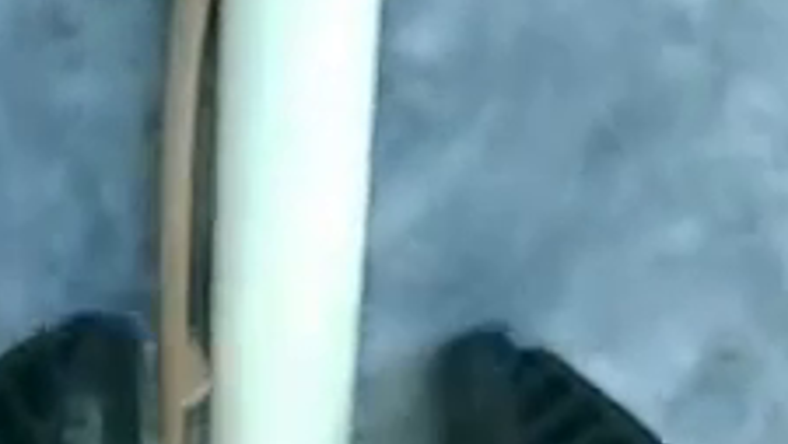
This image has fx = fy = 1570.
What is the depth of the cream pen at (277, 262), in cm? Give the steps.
True span ≈ 1.5 cm
Opposite edges: (160, 256), (363, 268)
Span in the image = sqrt((363 - 160)^2 + (268 - 256)^2) = 203 px
Depth = focal length * true span / span in the image = 1570 * 1.5 / 203 = 11.6 cm
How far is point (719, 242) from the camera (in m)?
0.12
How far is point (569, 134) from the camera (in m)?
0.12
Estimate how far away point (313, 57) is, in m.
0.11
